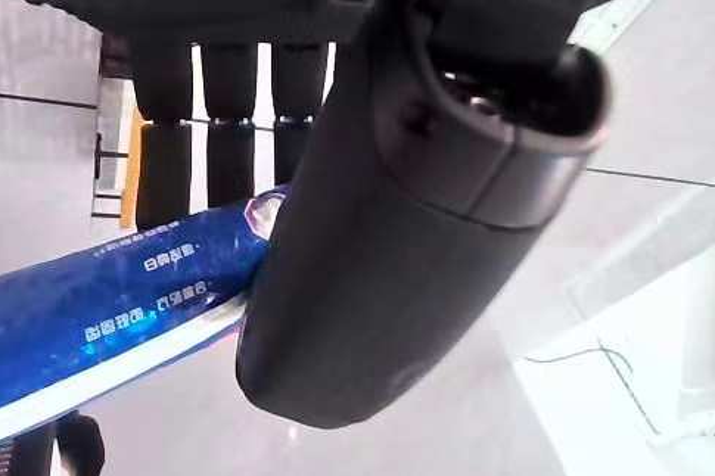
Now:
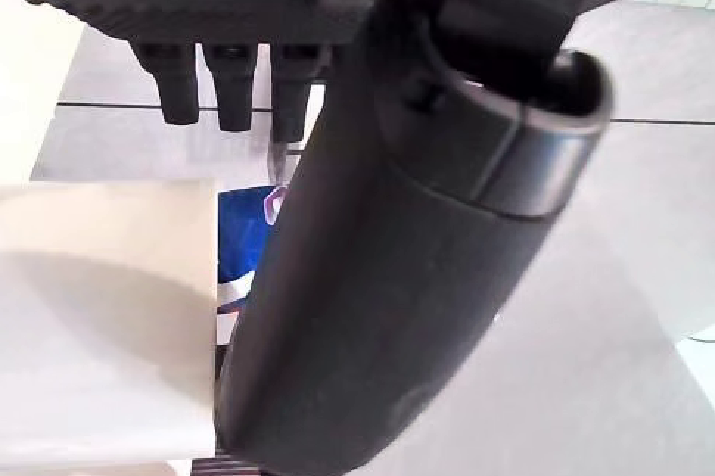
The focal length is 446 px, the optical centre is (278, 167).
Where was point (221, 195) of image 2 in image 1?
moved
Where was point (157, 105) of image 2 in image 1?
moved
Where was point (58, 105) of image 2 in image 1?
moved
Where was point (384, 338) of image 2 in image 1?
moved
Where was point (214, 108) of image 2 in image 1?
moved
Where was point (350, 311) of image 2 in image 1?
on the gripper
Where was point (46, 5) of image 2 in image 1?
moved
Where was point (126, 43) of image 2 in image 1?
moved
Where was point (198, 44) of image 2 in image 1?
on the gripper
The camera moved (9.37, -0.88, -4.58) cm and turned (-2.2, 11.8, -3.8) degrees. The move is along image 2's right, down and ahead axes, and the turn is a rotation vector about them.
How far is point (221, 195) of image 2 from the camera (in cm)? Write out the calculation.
Same point in image 1: it moved, so can't triangulate
Estimated depth ≈ 5.6 cm
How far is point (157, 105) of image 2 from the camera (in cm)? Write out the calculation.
Same point in image 1: it moved, so can't triangulate
Estimated depth ≈ 4.9 cm
